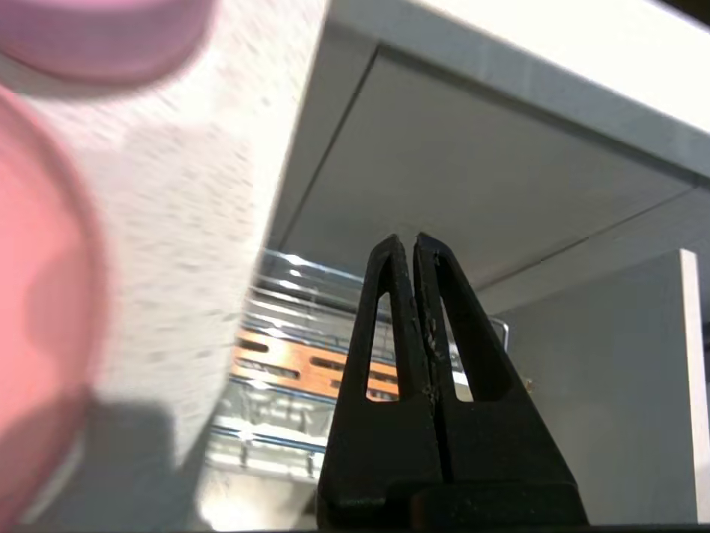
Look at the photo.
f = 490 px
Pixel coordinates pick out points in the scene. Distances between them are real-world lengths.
How far does the point at (16, 304) sit from the point at (97, 100)?
Answer:
about 99 mm
What distance is there between the point at (118, 274) and the point at (55, 182)?
Answer:
about 42 mm
Seen from the camera, which is farther off, the point at (97, 100) or the point at (147, 394)?
Answer:
the point at (97, 100)
Check whether the distance from the camera to the point at (55, 182) is below 88 mm. Yes or no?
Answer:
no
The point at (16, 304) is how far from the camera?
Answer:
about 186 mm
